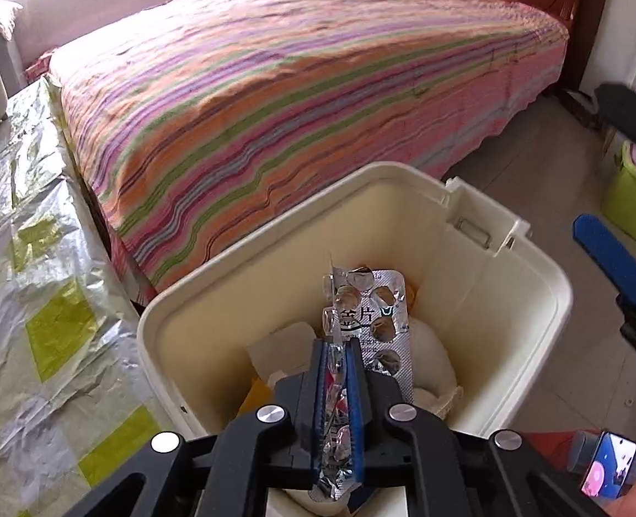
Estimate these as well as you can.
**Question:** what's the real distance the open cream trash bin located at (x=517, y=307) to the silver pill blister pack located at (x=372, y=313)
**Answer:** Just about 12.8cm.

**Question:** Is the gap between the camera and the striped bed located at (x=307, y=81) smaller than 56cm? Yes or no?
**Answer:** yes

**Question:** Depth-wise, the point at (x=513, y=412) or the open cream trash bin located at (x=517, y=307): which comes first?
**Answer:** the point at (x=513, y=412)

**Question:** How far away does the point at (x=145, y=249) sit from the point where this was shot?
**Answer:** Close to 29.3cm.

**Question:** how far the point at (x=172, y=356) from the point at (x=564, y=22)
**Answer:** Best guess: 198.4cm.

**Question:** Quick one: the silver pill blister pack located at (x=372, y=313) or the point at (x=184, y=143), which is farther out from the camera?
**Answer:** The point at (x=184, y=143) sits farther back.

